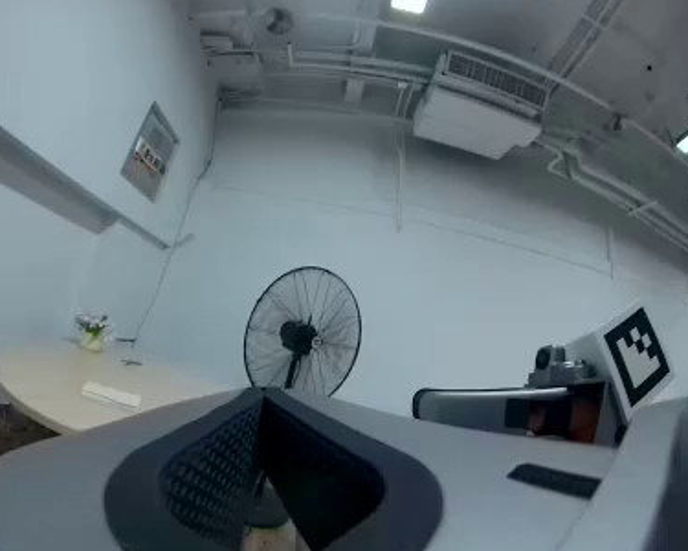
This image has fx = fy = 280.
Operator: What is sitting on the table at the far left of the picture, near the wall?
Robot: It is a small vase or pot of flowers.
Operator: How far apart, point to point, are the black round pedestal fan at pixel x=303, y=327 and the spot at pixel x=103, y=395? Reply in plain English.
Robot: Best guess: 3.5 ft.
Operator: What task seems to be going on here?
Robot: No clear task can be seen, as the gripper isn't visibly holding anything and the view is mostly of the room's walls and ceiling.
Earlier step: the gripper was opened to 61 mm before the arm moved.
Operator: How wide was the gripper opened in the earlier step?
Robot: The gripper was opened to 61 mm.
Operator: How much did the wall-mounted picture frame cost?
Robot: The photo doesn't show what the frame cost, so I can't tell.
